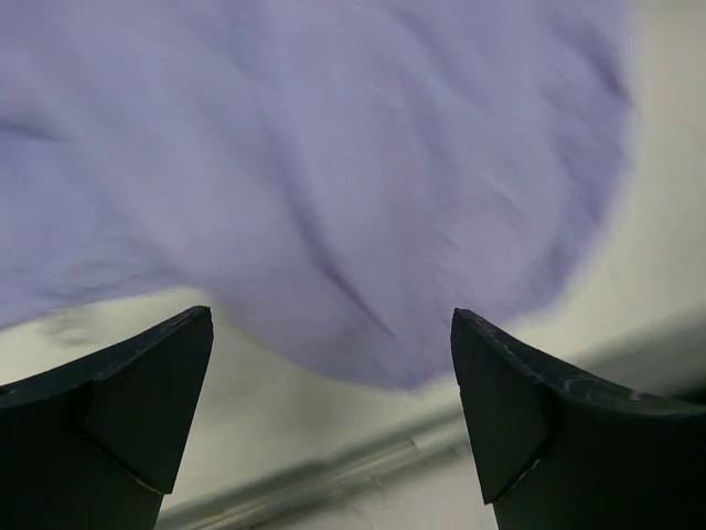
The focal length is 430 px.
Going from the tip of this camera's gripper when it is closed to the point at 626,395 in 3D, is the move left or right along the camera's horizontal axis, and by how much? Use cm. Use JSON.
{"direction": "right", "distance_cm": 5.4}

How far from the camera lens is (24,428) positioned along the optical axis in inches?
2.53

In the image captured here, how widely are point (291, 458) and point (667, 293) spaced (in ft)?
1.020

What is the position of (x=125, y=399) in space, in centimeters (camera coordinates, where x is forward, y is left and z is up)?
(9.3, 4.8, -2.8)

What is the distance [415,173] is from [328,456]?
0.192m

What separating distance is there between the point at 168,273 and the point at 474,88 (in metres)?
0.214

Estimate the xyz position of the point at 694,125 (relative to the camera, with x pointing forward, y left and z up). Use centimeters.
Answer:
(31.4, -25.6, 10.5)

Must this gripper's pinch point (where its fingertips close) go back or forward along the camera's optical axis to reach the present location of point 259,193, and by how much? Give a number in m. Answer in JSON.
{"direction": "forward", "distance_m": 0.094}

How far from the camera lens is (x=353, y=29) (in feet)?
0.779

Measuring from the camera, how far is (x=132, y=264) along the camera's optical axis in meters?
0.235

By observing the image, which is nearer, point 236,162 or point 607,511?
point 607,511

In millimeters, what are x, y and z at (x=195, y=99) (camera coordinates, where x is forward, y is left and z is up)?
(221, 76, 87)

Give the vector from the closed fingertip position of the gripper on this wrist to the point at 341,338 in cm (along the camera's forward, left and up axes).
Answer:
(12.5, -0.3, -2.7)

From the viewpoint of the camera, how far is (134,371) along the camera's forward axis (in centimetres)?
9.7

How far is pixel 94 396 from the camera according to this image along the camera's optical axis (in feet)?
0.269

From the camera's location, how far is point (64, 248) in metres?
0.221

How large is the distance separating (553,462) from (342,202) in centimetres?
20.2

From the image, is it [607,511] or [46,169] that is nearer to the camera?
[607,511]

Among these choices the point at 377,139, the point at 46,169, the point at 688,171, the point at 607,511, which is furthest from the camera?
the point at 688,171

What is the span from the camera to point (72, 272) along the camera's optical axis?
22.5 centimetres

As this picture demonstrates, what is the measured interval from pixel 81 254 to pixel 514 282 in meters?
0.267

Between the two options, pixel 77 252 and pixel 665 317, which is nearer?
pixel 77 252

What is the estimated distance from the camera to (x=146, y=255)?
0.774 feet

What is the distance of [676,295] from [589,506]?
35.1cm

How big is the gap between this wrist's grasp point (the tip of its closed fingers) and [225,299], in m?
0.121

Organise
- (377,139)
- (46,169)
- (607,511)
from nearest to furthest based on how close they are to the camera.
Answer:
(607,511) < (46,169) < (377,139)

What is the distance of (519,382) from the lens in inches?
3.53
